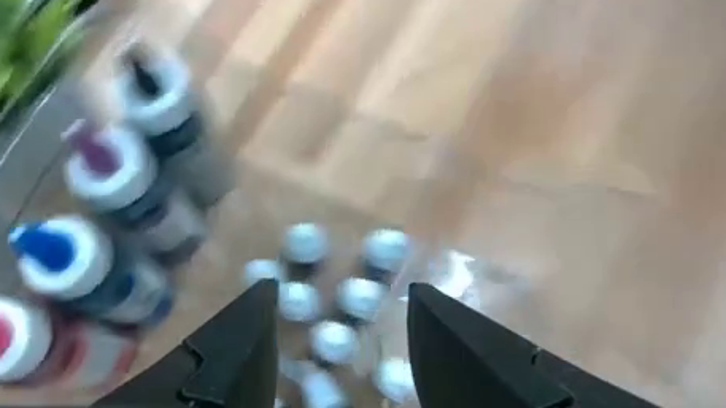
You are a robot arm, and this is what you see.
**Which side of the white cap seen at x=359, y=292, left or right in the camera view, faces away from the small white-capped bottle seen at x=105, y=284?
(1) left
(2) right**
2

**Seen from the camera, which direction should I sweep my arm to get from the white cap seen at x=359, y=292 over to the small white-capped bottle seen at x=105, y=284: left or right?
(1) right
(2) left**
2

